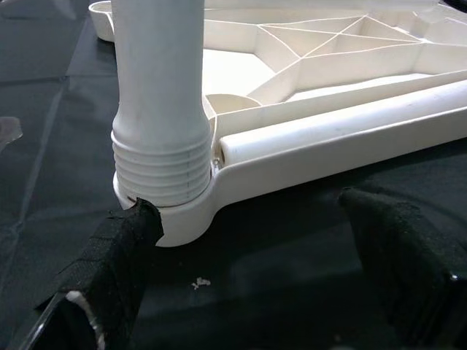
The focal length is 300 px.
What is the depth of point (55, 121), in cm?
25.2
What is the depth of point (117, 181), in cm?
15.1
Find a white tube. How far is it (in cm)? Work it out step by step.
Location: (161, 134)
Edge pixels: (120, 103), (201, 103)
Apparent span = 201 - 120 = 81 px
Actual span ≈ 3.4 cm
Distance = focal length · actual span / apparent span = 300 · 3.4 / 81 = 12.6 cm
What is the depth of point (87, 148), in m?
0.231
